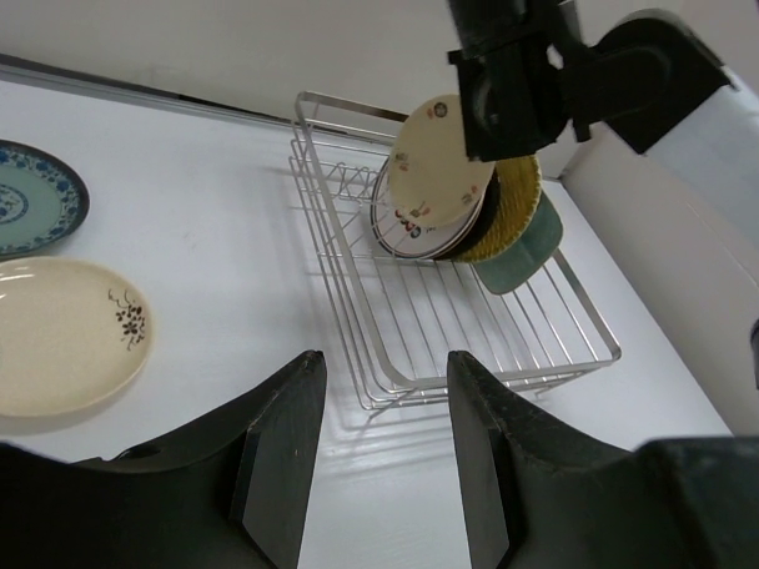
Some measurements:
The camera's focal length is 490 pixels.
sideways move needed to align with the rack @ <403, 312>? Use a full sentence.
The arm's lateral step to align the jaws with the rack is 8mm to the right.
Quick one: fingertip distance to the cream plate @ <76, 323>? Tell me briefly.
Distance from the fingertips to the cream plate @ <76, 323>: 382mm.
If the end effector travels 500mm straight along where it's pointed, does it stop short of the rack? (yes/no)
No.
